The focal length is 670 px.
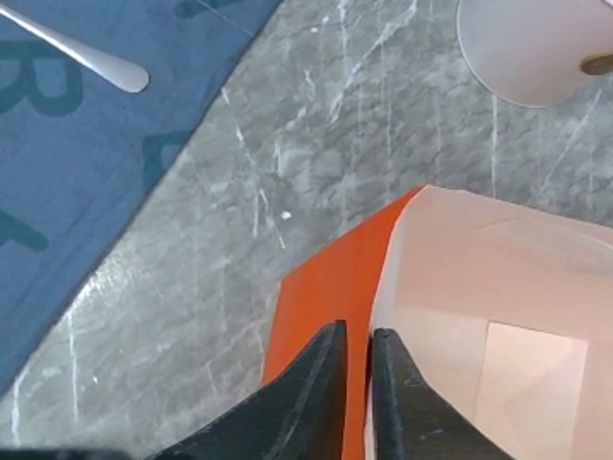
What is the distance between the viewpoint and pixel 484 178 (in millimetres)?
440

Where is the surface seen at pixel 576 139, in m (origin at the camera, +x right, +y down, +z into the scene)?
(0.190, -0.064, 0.456)

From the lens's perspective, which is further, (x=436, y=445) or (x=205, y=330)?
(x=205, y=330)

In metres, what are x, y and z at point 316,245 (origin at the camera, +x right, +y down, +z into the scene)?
(0.007, 0.010, 0.416)

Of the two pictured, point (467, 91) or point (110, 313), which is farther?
point (467, 91)

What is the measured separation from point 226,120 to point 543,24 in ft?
0.64

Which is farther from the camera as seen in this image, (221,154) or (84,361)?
(221,154)

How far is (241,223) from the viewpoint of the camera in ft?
1.34

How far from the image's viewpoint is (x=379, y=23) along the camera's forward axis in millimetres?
443

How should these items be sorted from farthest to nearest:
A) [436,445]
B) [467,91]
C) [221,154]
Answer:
[467,91]
[221,154]
[436,445]

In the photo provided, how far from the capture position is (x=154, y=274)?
15.62 inches

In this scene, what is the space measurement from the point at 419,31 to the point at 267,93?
113mm

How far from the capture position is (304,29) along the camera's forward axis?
1.423 ft

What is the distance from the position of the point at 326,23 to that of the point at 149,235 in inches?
6.89

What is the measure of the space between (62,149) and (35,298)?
84 millimetres

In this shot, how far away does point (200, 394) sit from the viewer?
0.39 m

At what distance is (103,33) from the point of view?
1.344ft

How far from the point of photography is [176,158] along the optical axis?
1.339 ft

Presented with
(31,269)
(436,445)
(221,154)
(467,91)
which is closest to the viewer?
(436,445)

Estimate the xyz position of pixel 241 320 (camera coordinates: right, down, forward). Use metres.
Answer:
(-0.037, 0.054, 0.401)

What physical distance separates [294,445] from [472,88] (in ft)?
1.31

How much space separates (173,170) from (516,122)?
22.9cm

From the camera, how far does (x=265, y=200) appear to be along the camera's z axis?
1.357ft
